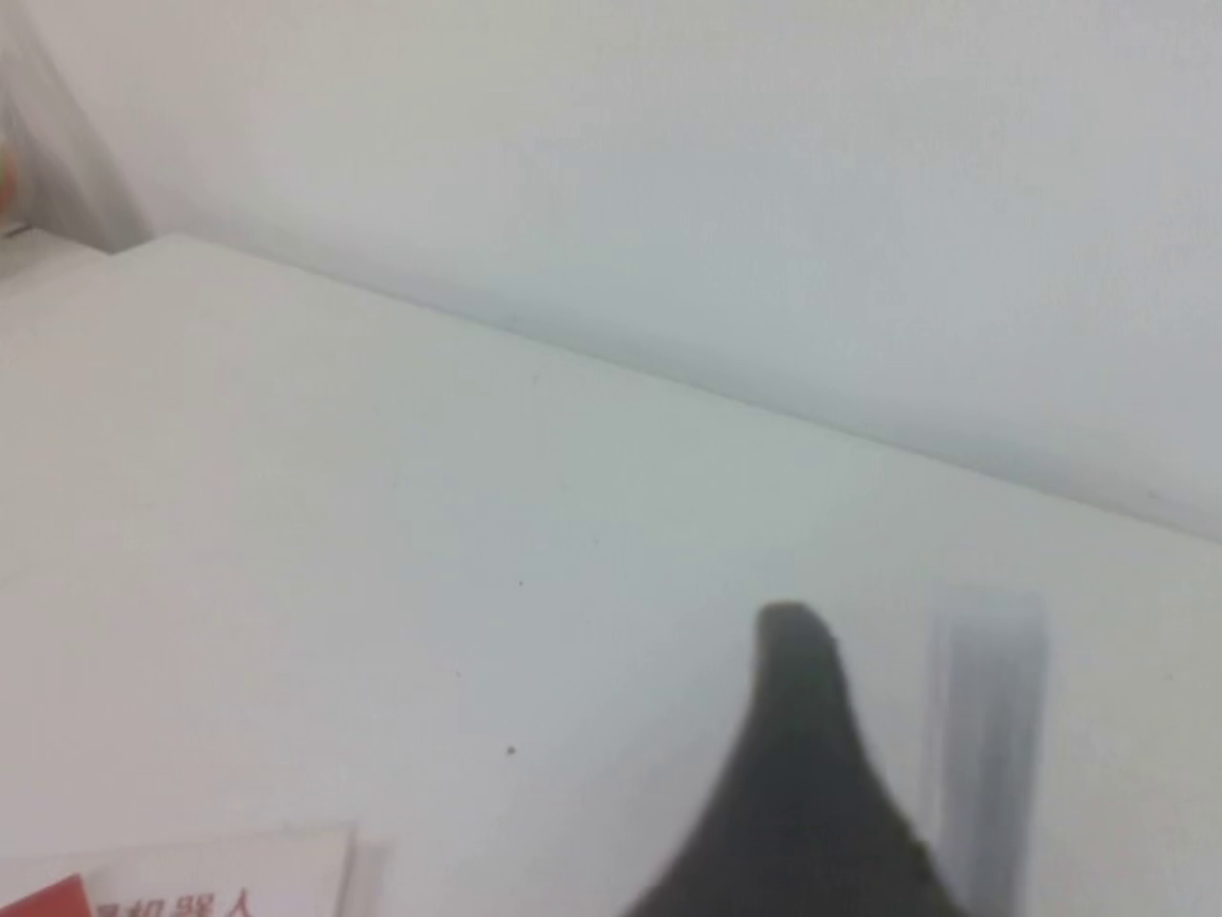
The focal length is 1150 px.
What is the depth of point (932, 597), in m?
0.418
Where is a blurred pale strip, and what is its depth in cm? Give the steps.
Pixel: (986, 736)
Opposite edges: (929, 750), (1037, 757)
Apparent span = √((1037 − 929)² + (757 − 750)²) = 108 px
Physical span ≈ 3.2 cm
Distance from the camera = focal length × physical span ÷ apparent span = 1150 × 3.2 ÷ 108 = 34.1 cm
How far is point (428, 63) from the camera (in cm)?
56.2
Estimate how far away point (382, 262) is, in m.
0.685
